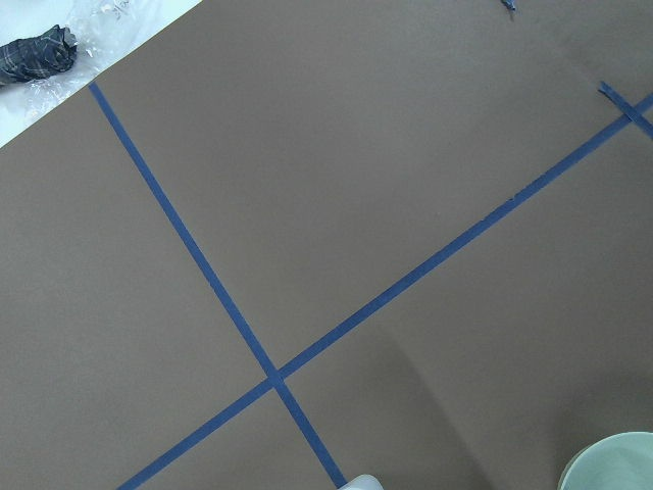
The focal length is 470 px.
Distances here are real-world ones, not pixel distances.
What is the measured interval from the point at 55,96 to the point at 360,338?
1.747 feet

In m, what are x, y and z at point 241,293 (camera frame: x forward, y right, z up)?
(0.443, -0.080, -0.043)

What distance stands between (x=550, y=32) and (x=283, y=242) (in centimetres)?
32.7

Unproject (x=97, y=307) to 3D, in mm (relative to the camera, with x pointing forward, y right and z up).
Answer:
(464, -224, -59)

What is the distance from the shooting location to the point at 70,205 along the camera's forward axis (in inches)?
19.57

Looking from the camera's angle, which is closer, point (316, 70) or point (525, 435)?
point (525, 435)

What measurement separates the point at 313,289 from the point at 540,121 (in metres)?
0.259

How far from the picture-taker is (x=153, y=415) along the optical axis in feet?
1.405

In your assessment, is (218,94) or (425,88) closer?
(425,88)

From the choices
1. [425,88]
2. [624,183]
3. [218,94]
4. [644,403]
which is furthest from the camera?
[218,94]

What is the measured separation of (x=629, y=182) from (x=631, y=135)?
0.147 ft

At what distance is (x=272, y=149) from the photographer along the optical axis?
474 millimetres

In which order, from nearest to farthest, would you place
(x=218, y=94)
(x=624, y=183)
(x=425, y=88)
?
1. (x=624, y=183)
2. (x=425, y=88)
3. (x=218, y=94)

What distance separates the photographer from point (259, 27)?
0.513 meters

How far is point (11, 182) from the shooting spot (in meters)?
0.517

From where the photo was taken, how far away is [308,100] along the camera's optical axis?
1.578ft

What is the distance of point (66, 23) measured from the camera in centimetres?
65.7

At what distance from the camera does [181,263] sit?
46.1 cm

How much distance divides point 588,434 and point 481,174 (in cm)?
23.1

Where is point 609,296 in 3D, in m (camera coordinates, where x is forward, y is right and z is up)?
(0.390, 0.233, -0.040)

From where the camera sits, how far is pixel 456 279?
0.414 metres

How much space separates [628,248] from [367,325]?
0.228 meters

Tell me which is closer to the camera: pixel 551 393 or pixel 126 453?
pixel 551 393
